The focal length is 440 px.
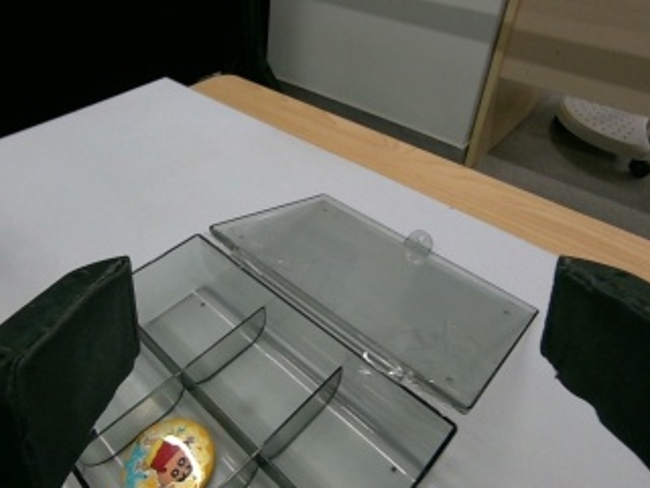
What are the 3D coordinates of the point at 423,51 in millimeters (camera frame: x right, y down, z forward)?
(299, -588, 1366)

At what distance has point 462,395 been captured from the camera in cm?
20.0

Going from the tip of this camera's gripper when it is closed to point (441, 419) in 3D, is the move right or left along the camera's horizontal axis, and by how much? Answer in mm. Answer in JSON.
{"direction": "right", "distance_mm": 47}

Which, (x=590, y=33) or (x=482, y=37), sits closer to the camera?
(x=590, y=33)

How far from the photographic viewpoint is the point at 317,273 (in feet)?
0.940

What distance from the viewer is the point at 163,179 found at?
38.8 centimetres

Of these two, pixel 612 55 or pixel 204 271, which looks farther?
pixel 612 55

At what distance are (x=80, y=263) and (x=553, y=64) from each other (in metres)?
1.312

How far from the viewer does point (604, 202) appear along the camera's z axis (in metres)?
1.425

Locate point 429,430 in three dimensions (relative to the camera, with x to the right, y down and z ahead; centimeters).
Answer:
(4.6, 8.2, 19.7)

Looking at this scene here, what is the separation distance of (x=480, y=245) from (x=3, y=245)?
0.362m

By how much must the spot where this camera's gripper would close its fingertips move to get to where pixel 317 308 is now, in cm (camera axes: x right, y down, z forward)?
(-0.6, 2.5, 11.9)

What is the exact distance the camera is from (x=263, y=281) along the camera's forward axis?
24.6cm

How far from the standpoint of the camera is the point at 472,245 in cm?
33.6

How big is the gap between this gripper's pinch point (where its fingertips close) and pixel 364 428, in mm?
144

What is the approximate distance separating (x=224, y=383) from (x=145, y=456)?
0.053 meters

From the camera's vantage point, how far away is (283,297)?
9.39 inches

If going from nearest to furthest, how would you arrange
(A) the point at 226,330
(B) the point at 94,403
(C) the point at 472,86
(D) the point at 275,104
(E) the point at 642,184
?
(B) the point at 94,403, (A) the point at 226,330, (D) the point at 275,104, (C) the point at 472,86, (E) the point at 642,184

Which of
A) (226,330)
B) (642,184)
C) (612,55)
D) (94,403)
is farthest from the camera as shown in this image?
(642,184)

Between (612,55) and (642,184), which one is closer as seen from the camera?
(612,55)

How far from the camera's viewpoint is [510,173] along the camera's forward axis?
1.531 metres

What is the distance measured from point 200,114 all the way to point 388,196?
9.49 inches

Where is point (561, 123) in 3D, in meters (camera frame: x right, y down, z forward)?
(0.936, -0.480, 1.800)

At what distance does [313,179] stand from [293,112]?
172 millimetres

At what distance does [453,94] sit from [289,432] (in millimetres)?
1378

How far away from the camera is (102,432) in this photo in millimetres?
211

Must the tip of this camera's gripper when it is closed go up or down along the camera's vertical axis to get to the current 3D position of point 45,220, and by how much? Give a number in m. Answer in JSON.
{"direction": "up", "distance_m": 0.027}
